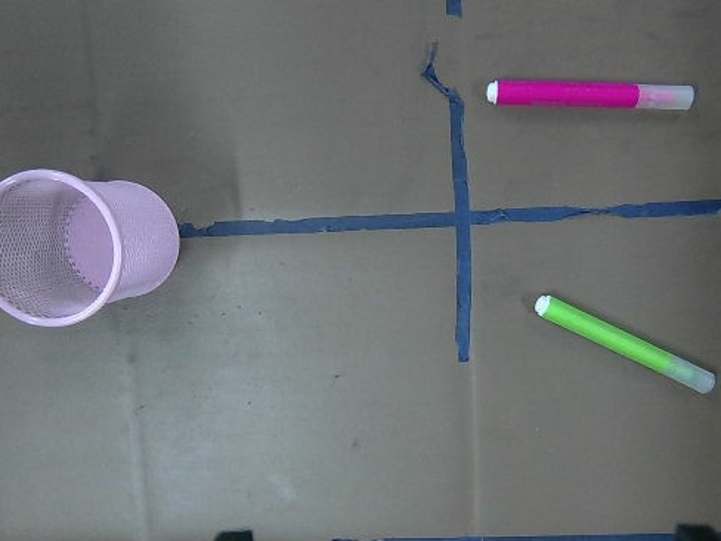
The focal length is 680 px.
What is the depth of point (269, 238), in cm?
48.1
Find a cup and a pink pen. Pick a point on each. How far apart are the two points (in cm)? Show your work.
Cup: at (74, 247), depth ≈ 48.0 cm
Pink pen: at (591, 93), depth ≈ 44.8 cm
Difference across the image ≈ 36.9 cm
Depth difference = 48.0 - 44.8 = 3.2 cm
Distance = √(difference across the image² + depth difference²) = √(36.9² + 3.2²) = 37.0 cm
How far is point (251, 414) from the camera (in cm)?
49.9
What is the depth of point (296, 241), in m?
0.481
